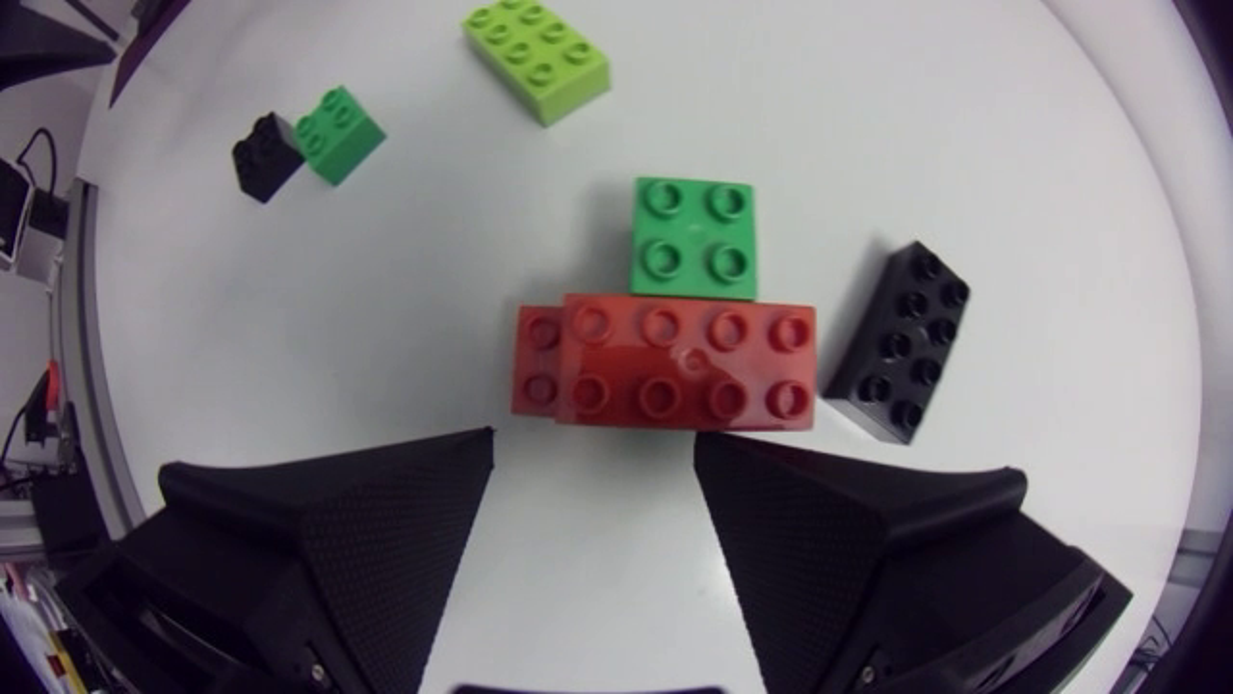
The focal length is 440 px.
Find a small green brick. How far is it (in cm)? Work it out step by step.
Position in the image: (696, 253)
Edges: (634, 235), (754, 241)
Apparent size = sqrt((754 - 634)^2 + (241 - 235)^2) = 120 px
Physical size ≈ 3.0 cm
Distance from the camera = focal length * physical size / apparent size = 440 * 3.0 / 120 = 11.0 cm
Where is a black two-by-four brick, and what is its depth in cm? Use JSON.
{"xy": [883, 384], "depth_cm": 11.4}
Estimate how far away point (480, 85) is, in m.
0.16
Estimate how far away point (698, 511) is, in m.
0.13
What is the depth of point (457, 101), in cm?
16.0
